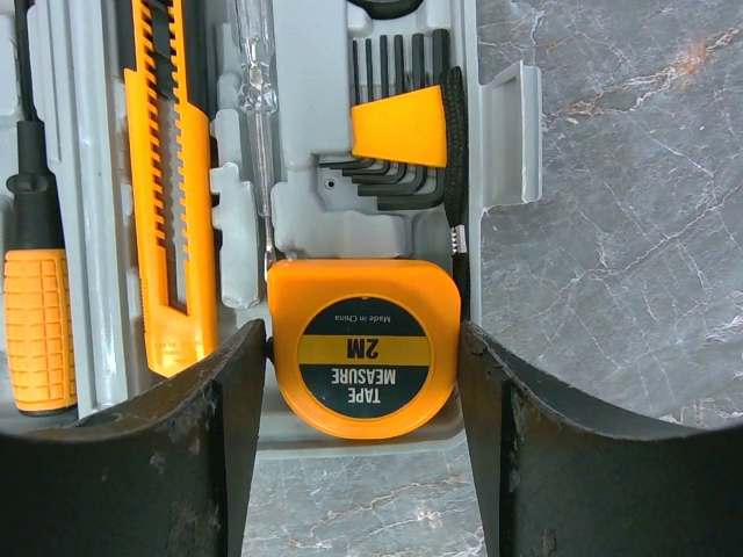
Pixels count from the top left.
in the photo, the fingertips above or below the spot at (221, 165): below
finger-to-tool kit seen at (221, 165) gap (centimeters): 7.3
